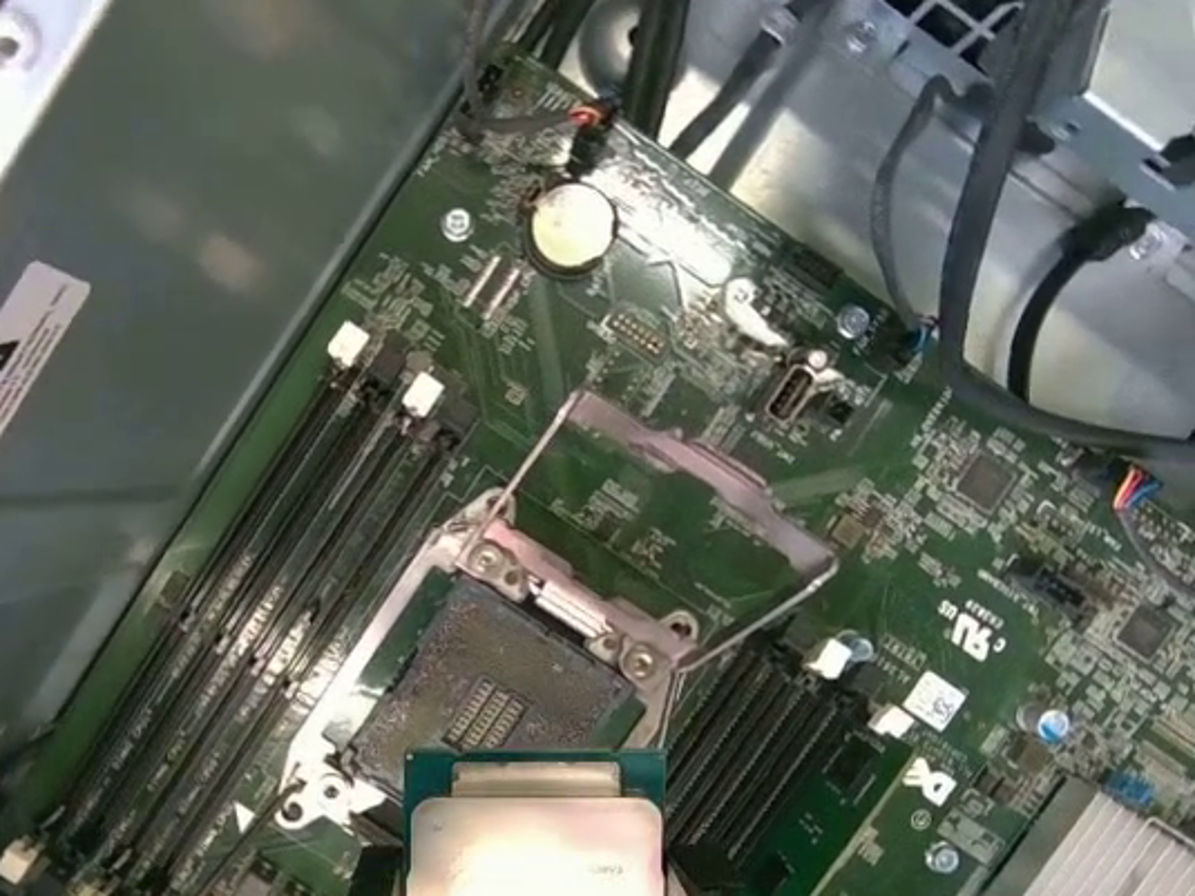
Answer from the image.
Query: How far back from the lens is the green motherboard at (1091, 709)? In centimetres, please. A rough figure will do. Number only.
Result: 23
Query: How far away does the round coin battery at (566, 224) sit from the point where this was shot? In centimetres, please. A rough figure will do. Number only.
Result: 21
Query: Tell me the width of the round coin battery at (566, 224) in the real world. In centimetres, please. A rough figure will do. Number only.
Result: 2
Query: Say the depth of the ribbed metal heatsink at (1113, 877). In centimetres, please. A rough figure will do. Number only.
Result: 22
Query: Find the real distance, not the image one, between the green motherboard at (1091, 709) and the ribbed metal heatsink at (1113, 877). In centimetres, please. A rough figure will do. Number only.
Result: 4
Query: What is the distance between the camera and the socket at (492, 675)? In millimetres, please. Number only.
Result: 224
